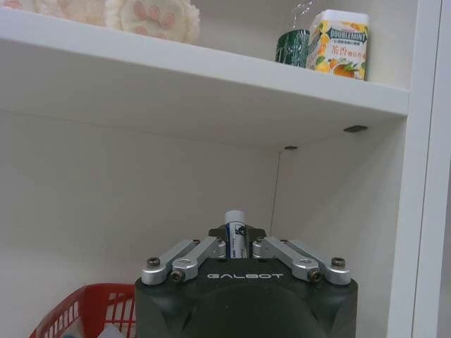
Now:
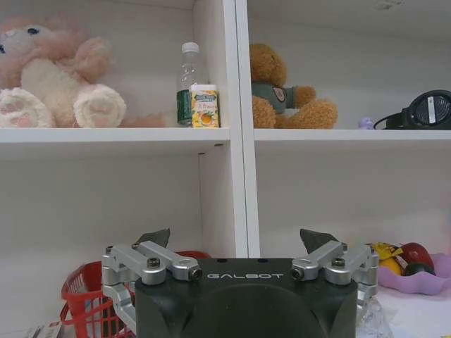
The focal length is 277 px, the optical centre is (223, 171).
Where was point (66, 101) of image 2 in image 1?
[100, 14]
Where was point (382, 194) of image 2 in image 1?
out of view
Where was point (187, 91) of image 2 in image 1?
[302, 31]
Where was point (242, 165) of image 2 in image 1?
[424, 172]
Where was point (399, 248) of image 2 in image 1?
out of view
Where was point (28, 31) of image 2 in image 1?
out of view
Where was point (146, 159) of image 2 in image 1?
[203, 144]
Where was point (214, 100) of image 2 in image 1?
[363, 43]
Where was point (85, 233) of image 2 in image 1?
[97, 237]
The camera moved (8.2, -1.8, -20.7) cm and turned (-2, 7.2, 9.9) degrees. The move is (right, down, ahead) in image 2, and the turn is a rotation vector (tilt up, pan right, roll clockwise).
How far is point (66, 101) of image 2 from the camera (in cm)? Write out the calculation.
In image 1: (100, 14)
Lens distortion: small
With the camera's turn undone = (100, 14) rotated by (2, -7.2, -9.9) degrees = (23, 18)
Shift in y = 18 - 101 = -83 px
Pixels from centre = 18 - 171 = -153 px
Depth = (focal length * move down - pixels from centre * move ahead) / shift = (277 * (-1.8) - (-153) * (-20.7)) / (-83) = (-498.6 - 3167.1) / (-83) = -3665.7 / (-83) = 44.2 cm
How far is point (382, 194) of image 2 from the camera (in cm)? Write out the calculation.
In image 1: out of view, so can't triangulate
Estimated depth ≈ 78.2 cm
